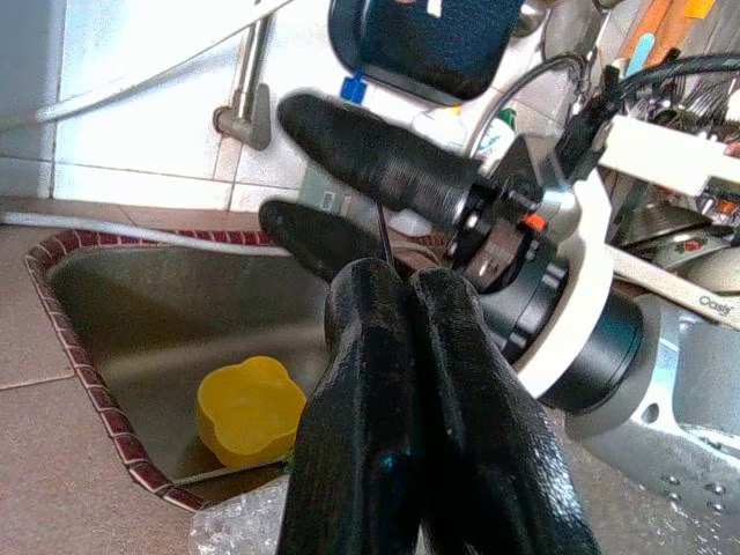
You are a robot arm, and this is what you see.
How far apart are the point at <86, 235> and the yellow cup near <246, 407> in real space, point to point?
0.212 meters
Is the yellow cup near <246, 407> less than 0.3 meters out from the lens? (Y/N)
N
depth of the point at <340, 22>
0.559 meters
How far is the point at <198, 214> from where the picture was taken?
0.539 meters
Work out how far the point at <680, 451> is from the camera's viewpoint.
0.147 meters
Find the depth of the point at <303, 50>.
0.563 meters
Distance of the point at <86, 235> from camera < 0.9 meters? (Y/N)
Y
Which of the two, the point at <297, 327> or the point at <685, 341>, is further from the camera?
The point at <297, 327>
